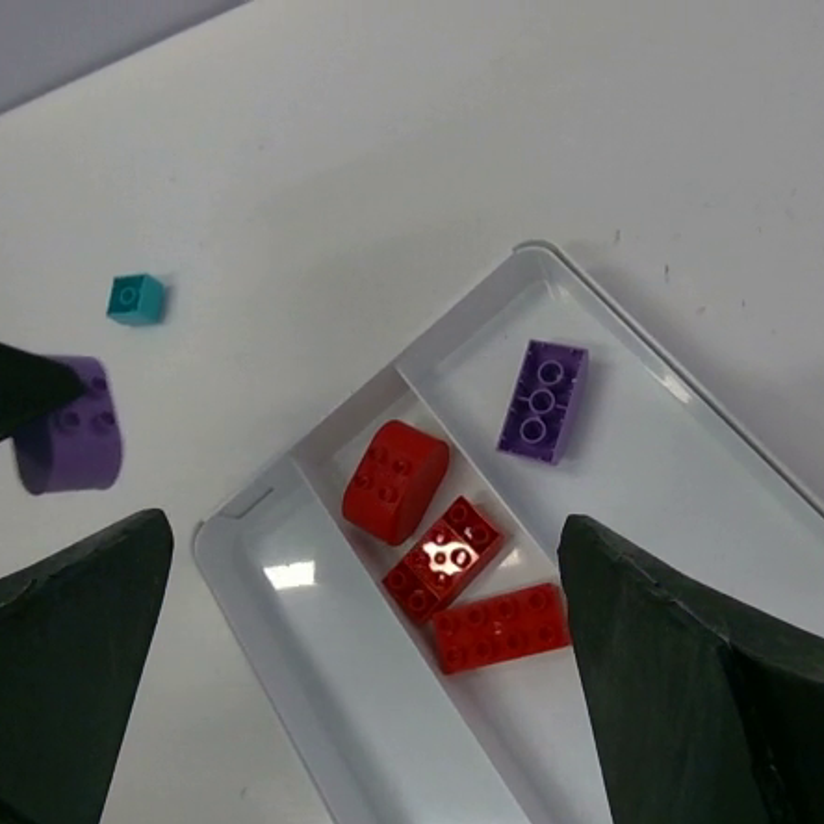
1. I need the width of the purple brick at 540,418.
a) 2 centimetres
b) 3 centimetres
b) 3 centimetres
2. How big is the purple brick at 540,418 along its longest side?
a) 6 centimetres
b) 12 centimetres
a) 6 centimetres
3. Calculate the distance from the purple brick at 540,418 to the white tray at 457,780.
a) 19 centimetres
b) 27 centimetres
a) 19 centimetres
